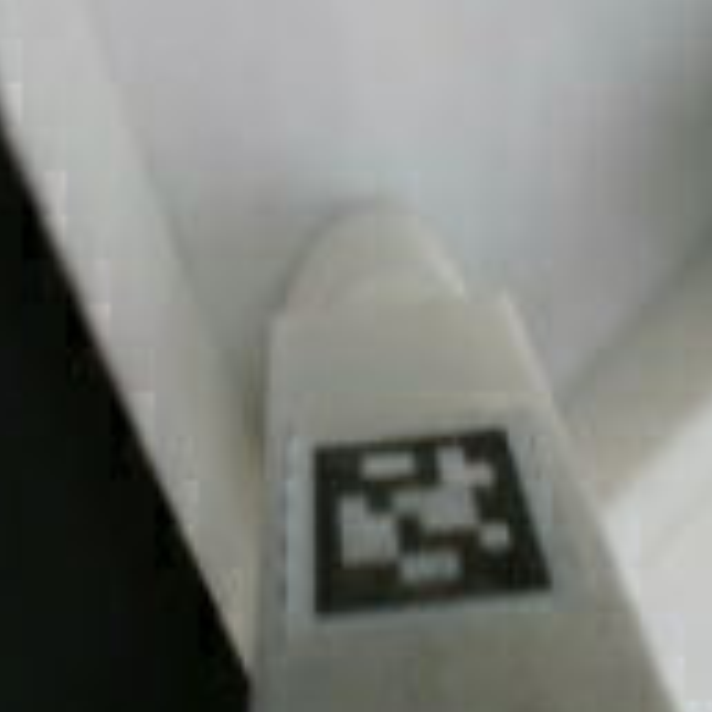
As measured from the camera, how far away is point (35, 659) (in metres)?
0.15

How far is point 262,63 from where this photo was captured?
13.5cm

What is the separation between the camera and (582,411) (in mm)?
142

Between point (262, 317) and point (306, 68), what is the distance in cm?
2.3

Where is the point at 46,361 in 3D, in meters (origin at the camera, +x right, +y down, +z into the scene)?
(-0.049, 0.001, 0.140)

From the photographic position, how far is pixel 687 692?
0.422 feet

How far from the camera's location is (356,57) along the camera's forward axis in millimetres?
136

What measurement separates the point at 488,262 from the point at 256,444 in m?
0.04

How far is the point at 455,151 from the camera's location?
14.0 centimetres

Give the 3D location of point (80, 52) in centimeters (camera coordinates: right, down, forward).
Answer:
(-3.9, -2.4, 12.5)

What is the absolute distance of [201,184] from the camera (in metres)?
0.14

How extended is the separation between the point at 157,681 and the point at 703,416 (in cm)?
9.2

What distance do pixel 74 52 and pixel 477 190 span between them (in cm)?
6.2

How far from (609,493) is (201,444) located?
5.8cm

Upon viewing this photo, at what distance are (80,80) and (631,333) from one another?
8.9 centimetres

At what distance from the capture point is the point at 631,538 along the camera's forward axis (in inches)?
4.92

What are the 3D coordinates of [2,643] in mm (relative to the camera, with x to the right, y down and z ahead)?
(-59, 27, 147)

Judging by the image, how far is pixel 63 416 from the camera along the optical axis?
142mm
